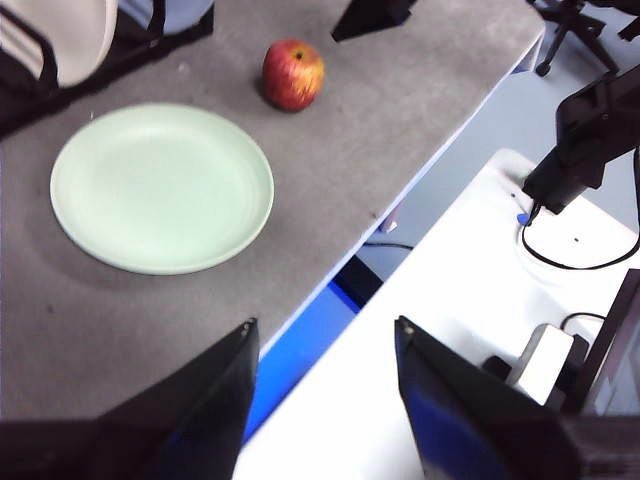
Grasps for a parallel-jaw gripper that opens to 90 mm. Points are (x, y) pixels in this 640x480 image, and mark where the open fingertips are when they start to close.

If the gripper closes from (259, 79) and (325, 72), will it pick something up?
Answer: Yes

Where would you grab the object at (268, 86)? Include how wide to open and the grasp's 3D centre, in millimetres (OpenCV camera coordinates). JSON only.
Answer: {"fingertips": [[254, 66], [328, 85]], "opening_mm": 90, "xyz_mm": [-42, -197, 544]}

